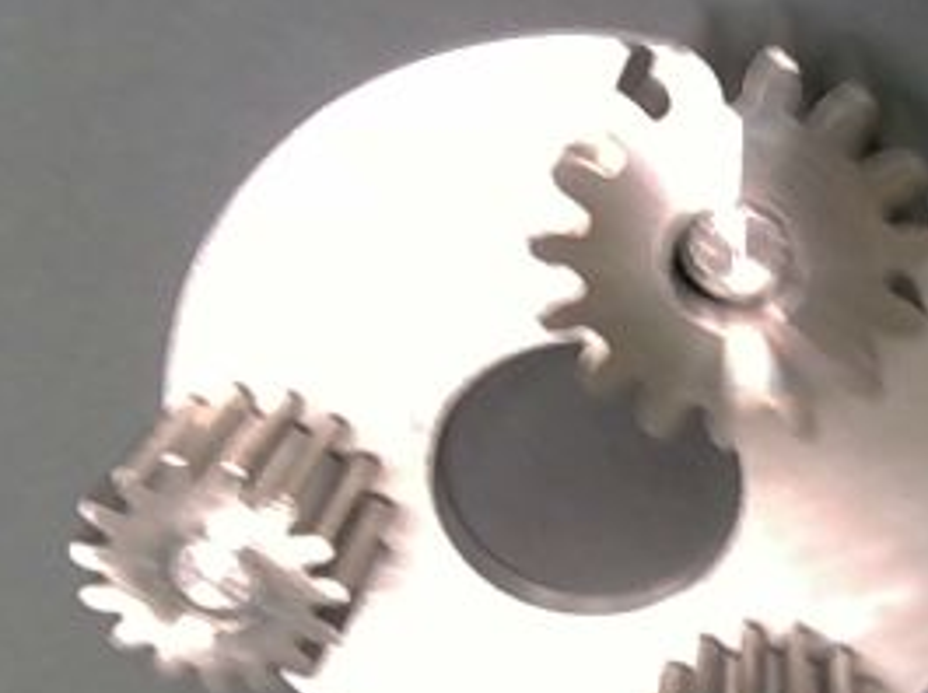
If y increases upward from the bottom of the image, is the y of the larger gear near column 747, row 309 minus the y of the smaller gear near column 232, row 540 positive or negative?
Answer:
Positive.
With a gradient filter shading the lower part of the frame, which of the larger gear near column 747, row 309 or the smaller gear near column 232, row 540 receives heavier shading?
Answer:
The smaller gear.
Scanning the image right to left, which of the smaller gear near column 232, row 540 or the larger gear near column 747, row 309 would the arm reach last?
Answer:
The smaller gear.
Would sliding the smaller gear near column 232, row 540 leftward in the image start closing the horizontal gap to the larger gear near column 747, row 309?
Answer:
No.
